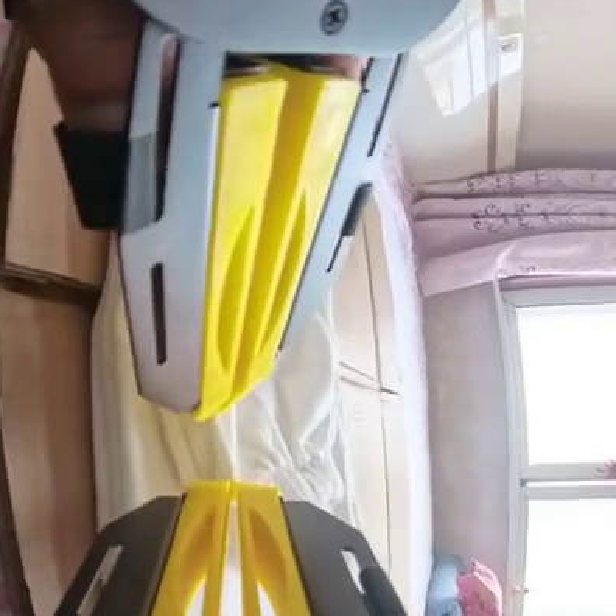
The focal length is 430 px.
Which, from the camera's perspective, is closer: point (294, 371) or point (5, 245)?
point (5, 245)

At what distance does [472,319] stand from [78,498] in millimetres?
3419

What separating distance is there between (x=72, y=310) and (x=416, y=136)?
9.611 ft

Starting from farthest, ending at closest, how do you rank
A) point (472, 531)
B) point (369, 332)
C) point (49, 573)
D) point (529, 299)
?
point (529, 299) > point (472, 531) > point (369, 332) > point (49, 573)

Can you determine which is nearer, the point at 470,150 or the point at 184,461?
the point at 184,461

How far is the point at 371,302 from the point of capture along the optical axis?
3.938 ft

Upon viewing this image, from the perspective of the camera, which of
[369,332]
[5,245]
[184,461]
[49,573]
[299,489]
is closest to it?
[49,573]

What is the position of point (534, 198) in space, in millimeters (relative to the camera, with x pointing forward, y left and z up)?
(3131, -1624, 904)

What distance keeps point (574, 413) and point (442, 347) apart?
4.150 ft

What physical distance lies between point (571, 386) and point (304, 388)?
143.77 inches

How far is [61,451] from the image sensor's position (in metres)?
0.20

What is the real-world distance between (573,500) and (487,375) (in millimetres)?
1299

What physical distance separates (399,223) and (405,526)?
1643 millimetres

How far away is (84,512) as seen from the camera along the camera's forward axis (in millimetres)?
196

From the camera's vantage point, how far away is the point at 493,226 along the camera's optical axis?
3183 millimetres

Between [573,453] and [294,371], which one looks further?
[573,453]

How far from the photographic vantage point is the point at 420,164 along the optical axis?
3104mm

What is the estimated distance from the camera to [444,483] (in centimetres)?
308.1

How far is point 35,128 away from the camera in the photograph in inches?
9.01

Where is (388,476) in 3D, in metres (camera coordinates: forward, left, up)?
(1.119, -0.229, -0.437)

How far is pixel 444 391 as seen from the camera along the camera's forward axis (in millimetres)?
3258

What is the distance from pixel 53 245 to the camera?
22.1cm

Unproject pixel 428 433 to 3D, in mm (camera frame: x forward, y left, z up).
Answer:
(3169, -925, -876)
